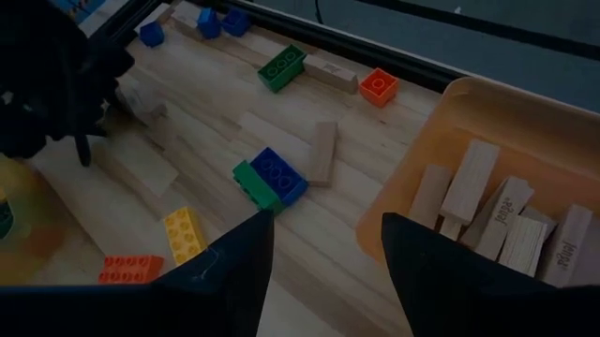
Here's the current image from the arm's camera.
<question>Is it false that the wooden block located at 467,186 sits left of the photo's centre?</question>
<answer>yes</answer>
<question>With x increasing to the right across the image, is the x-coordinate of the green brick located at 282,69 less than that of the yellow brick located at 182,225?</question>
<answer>no</answer>
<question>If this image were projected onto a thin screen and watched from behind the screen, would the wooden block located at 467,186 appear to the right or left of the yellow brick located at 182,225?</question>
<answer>left</answer>
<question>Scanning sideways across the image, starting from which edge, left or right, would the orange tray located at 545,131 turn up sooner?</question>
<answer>right</answer>
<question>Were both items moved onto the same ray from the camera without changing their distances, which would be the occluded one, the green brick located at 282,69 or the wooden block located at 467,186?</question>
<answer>the green brick</answer>
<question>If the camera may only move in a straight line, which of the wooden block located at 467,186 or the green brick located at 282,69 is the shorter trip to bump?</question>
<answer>the wooden block</answer>
